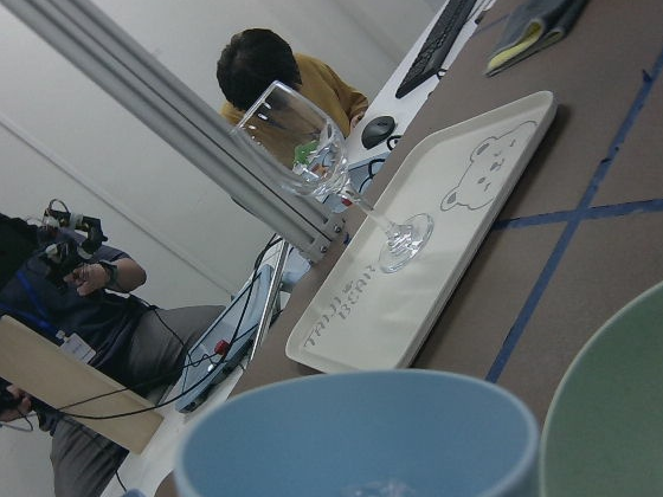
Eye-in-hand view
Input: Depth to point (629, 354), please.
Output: That's 216 mm.
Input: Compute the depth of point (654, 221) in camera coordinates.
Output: Around 314 mm.
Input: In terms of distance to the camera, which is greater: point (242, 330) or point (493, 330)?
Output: I'd go with point (242, 330).
